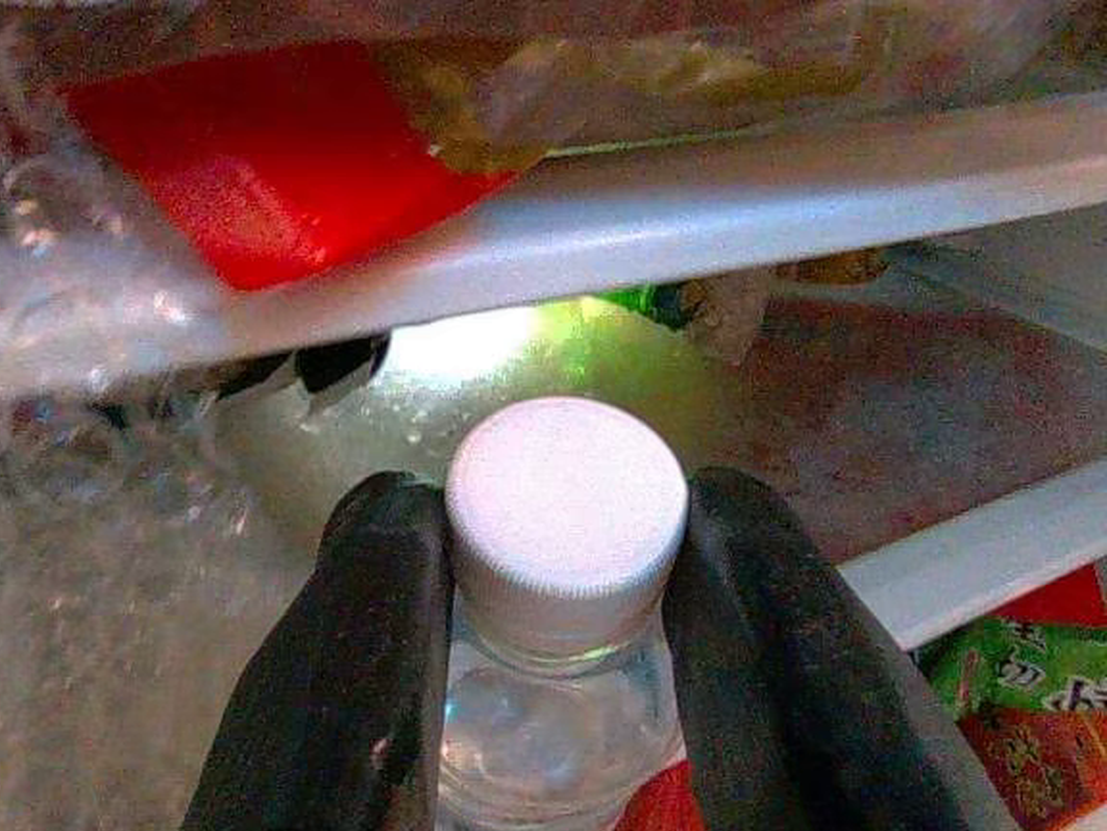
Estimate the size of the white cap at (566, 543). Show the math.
Real span ≈ 3.1 cm
Edge pixels: (566, 399), (566, 656)
Span in the image = 656 - 399 = 257 px
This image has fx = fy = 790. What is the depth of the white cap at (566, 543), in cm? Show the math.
Distance = focal length × real span / span in the image = 790 × 3.1 / 257 = 9.5 cm
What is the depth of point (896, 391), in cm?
39.6
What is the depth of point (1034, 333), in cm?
43.7
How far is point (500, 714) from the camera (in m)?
0.118
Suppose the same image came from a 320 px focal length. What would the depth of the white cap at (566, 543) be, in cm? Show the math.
Distance = focal length × real span / span in the image = 320 × 3.1 / 257 = 3.9 cm
